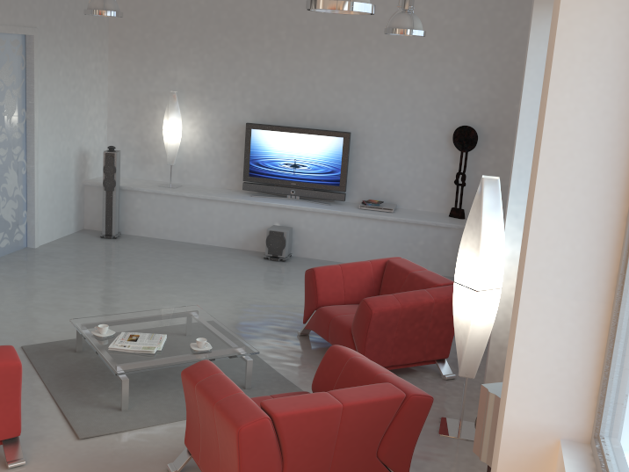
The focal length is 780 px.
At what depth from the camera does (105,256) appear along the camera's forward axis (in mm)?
9134

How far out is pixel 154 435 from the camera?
504cm

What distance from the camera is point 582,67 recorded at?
99.1 inches

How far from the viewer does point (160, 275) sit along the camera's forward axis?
8534 mm

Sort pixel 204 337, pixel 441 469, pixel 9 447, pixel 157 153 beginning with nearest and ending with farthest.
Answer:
1. pixel 9 447
2. pixel 441 469
3. pixel 204 337
4. pixel 157 153

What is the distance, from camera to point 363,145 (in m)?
9.90

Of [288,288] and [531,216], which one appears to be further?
[288,288]

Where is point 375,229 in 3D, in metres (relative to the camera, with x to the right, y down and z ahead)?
(0.74, -0.08, 9.47)

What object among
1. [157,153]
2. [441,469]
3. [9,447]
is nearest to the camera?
[9,447]

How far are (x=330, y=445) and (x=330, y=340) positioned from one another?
2.34 meters

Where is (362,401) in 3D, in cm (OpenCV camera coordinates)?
(25, 86, 406)

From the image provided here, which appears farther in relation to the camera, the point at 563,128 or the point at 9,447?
the point at 9,447

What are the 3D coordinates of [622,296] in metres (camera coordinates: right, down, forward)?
(1.01, 0.20, 2.57)

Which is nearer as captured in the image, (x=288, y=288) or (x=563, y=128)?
(x=563, y=128)

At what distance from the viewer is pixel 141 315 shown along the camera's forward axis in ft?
20.9

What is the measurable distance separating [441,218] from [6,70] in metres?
5.26

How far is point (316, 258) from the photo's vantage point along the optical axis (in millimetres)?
9715

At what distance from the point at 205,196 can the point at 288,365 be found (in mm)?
3996

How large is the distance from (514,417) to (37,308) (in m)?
5.51

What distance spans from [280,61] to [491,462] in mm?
7388

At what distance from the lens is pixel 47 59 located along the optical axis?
905 cm

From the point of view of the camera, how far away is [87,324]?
6.08 meters

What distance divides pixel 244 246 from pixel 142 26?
3.23 m
